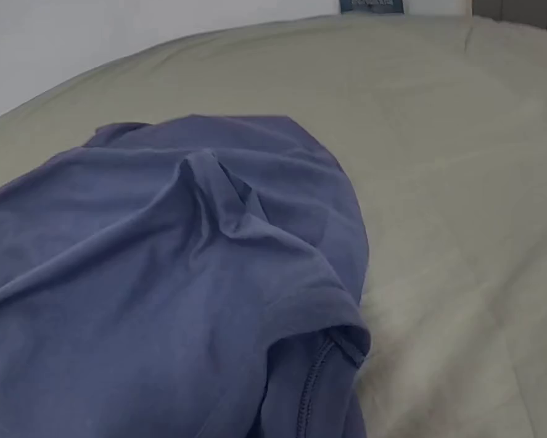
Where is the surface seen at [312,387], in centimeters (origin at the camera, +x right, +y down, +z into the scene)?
(1.5, 5.9, 11.3)

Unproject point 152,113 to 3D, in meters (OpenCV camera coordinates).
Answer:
(-0.131, -0.122, 0.370)

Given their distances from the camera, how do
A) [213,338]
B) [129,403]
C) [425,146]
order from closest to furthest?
[129,403], [213,338], [425,146]

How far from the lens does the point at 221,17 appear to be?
2.754 ft

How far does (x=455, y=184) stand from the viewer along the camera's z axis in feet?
0.67

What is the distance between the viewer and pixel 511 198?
19.0 cm

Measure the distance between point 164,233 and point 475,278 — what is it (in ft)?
0.65

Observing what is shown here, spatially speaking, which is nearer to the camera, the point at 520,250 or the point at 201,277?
the point at 520,250

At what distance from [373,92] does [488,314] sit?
0.24m

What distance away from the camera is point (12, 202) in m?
0.25

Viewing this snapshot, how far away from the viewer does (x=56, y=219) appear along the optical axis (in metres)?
0.24

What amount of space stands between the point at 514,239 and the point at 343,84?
23.8 cm

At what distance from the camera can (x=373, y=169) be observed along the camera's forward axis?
0.735 ft

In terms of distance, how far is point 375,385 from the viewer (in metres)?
0.12

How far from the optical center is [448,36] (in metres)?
0.50

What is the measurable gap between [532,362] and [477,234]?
7.7cm

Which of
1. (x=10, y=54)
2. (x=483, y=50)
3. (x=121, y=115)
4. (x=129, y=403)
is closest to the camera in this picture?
(x=129, y=403)

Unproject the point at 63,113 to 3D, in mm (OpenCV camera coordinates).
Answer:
(-327, -186, 489)

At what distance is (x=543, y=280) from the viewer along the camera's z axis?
14.5 centimetres

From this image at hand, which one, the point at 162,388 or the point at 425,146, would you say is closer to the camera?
the point at 162,388

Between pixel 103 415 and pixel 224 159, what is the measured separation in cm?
21.4

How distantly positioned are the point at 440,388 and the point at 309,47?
489 millimetres

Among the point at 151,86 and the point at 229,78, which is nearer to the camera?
the point at 229,78
